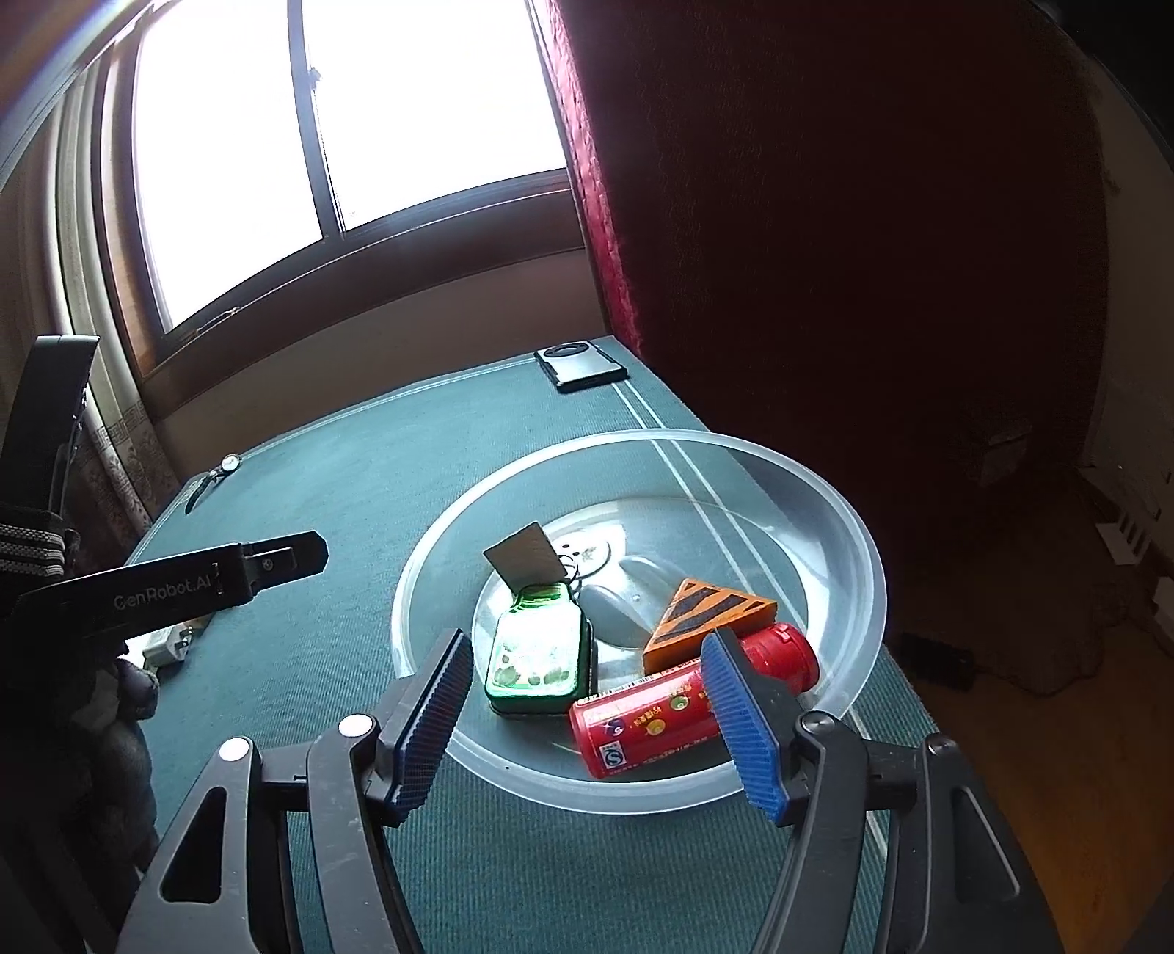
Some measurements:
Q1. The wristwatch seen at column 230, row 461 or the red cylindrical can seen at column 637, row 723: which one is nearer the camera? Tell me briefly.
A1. The red cylindrical can, it seems.

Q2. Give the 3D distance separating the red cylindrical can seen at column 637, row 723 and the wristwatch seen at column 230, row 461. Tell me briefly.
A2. That's roughly 69.8 centimeters.

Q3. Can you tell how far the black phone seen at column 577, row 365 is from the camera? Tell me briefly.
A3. It's 49.7 centimeters away.

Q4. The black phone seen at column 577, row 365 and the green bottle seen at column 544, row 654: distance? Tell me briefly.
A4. Somewhere around 38.9 centimeters.

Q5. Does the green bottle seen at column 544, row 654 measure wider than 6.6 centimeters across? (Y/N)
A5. N

